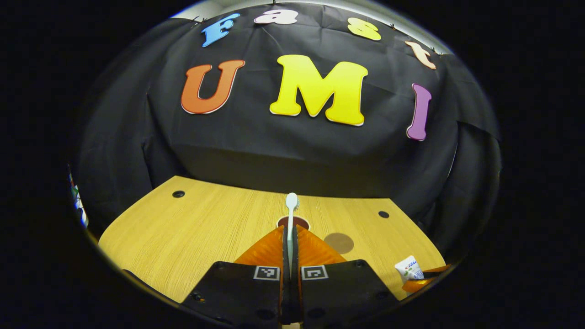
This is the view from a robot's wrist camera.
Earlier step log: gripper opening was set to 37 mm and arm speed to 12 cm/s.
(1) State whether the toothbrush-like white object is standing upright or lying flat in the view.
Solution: Roughly upright, head at the top
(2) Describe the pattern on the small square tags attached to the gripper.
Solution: Black and white blocky marker pattern
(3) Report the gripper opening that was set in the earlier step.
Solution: The gripper opening was set to 37 mm.
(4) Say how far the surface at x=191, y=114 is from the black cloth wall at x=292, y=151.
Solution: Roughly 17.3 in.
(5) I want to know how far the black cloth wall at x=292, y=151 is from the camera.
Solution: 19.4 in from the camera.
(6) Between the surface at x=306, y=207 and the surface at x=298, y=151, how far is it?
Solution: Around 8.6 in, point to point.
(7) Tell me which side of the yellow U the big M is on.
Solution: The U is orange; the M is to its right
